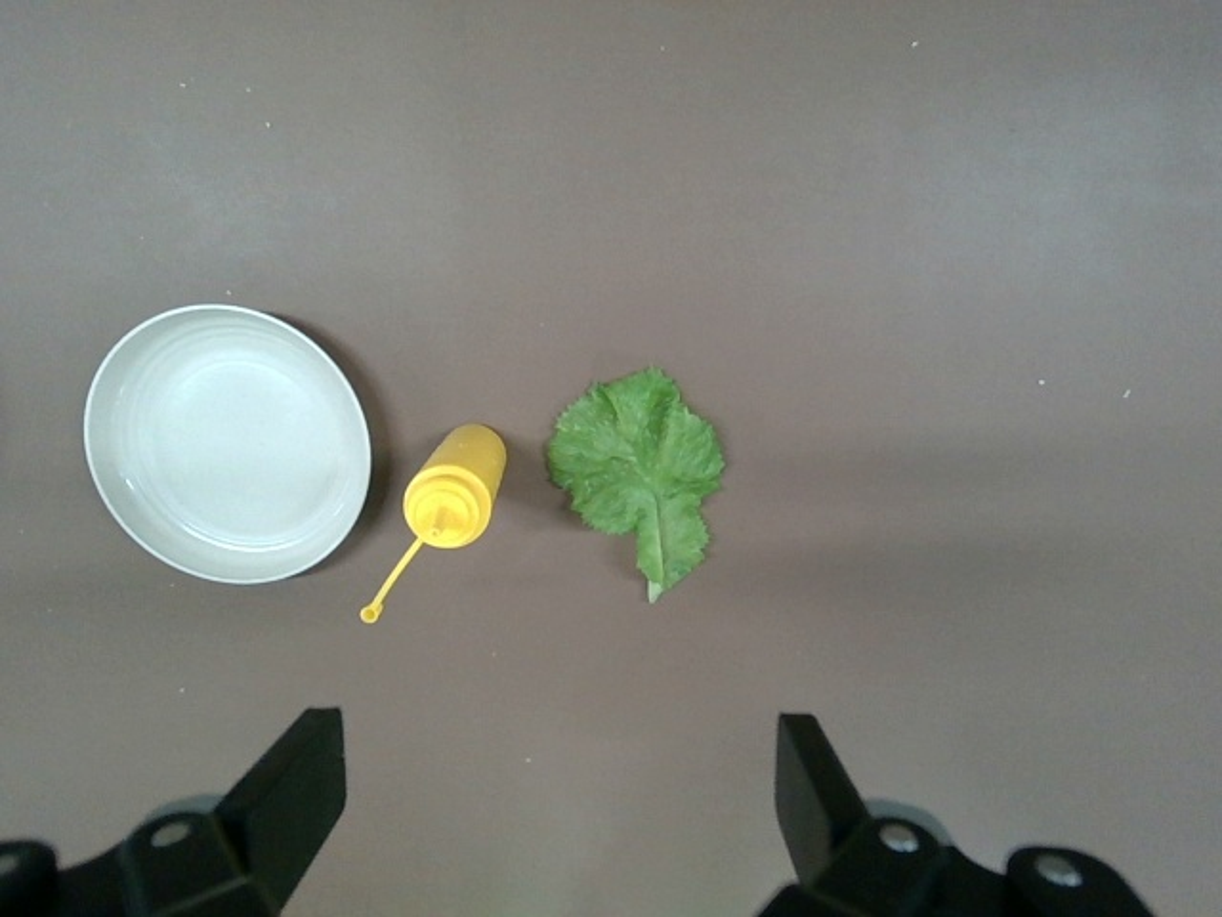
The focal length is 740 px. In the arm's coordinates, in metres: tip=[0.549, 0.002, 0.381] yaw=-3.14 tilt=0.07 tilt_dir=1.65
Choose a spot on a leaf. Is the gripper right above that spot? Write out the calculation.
Leaf: pixel (634, 459)
Where the gripper would land: (592, 451)
Offset right in the image ≈ 0.029 m
Offset up in the image ≈ -0.005 m
Image right, in the arm's axes = (cos(yaw), sin(yaw)) = (cos(-3.14), sin(-3.14)) = (-1.000, -0.002)
Image up, in the arm's axes = (-sin(yaw), cos(yaw)) = (0.002, -1.000)
Move = offset right × image right + offset up × image up = 0.029 × (-1.000, -0.002) + (-0.005) × (0.002, -1.000) = (-0.029, 0.005) m
Target = tip + move = (0.549, 0.002) + (-0.029, 0.005) = (0.520, 0.007) m
Length of the move = √((-0.029)² + 0.005²) = 0.029 m
Lined up (within 0.02 m)? 0.029 ≥ 0.02, so no
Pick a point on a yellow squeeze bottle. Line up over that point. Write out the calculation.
Yellow squeeze bottle: pixel (451, 491)
Where the gripper would land: (592, 451)
Offset right in the image ≈ -0.074 m
Offset up in the image ≈ 0.000 m
Image right, in the arm's axes = (cos(yaw), sin(yaw)) = (cos(-3.14), sin(-3.14)) = (-1.000, -0.002)
Image up, in the arm's axes = (-sin(yaw), cos(yaw)) = (0.002, -1.000)
Move = offset right × image right + offset up × image up = -0.074 × (-1.000, -0.002) + 0.000 × (0.002, -1.000) = (0.074, 0.000) m
Target = tip + move = (0.549, 0.002) + (0.074, 0.000) = (0.623, 0.002) m
Length of the move = √(0.074² + 0.000²) = 0.074 m
Lined up to begin with (within 0.02 m)? 0.074 ≥ 0.02, so no
